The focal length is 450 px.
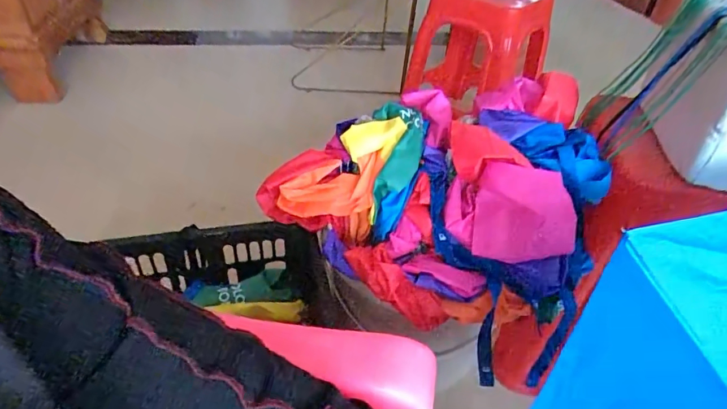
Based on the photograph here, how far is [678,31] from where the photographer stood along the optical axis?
2.034 feet

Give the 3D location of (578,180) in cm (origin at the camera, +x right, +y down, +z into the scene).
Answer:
(28.3, -3.2, 58.6)

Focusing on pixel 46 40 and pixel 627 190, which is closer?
pixel 627 190

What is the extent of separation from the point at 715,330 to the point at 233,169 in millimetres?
2298

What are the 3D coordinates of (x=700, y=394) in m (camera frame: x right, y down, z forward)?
(0.297, 0.167, 0.393)

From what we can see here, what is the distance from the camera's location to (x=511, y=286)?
59.4 centimetres

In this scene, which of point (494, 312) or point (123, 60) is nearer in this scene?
point (494, 312)

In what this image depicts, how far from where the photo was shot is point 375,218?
2.300 feet

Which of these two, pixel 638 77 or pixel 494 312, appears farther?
pixel 638 77

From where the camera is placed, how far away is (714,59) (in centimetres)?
54.6

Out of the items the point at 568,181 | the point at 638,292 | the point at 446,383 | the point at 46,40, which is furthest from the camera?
the point at 46,40

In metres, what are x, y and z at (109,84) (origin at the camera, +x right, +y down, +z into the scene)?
(-1.047, -0.496, 1.839)

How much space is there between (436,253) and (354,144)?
0.21 metres

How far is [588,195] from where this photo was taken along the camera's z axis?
606 mm

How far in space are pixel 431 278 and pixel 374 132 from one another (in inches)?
9.92

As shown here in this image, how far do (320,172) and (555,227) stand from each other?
0.36m

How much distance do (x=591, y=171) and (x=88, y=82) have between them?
188.2 cm

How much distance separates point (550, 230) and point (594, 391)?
0.792 feet

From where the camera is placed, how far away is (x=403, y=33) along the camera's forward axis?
7.039 feet

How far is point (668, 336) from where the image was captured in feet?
1.33

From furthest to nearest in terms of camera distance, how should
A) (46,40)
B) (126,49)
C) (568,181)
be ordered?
(126,49) > (46,40) > (568,181)

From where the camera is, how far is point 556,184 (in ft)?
1.85

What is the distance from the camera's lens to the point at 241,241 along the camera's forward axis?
778mm
